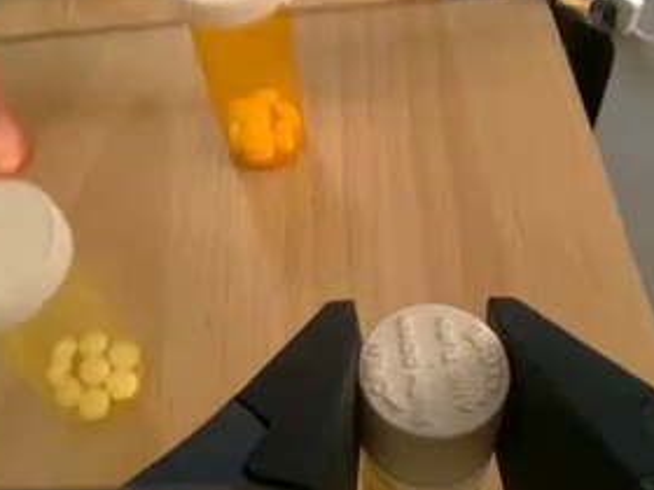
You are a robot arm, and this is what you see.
Operator: Camera-to-surface at (108,295) range? (Unit: millimeters)
Robot: 191
Operator: I want to know how far the surface at (108,295) is from the surface at (461,215). (Unit: millimeters)
Robot: 91
Operator: If you measured straight from the surface at (176,355) to the surface at (557,50) with a ruler, what would you get? (Unit: millimeters)
Robot: 139
Operator: How far off is the surface at (197,318) from whoever took this picture? (Unit: millimeters)
Robot: 185
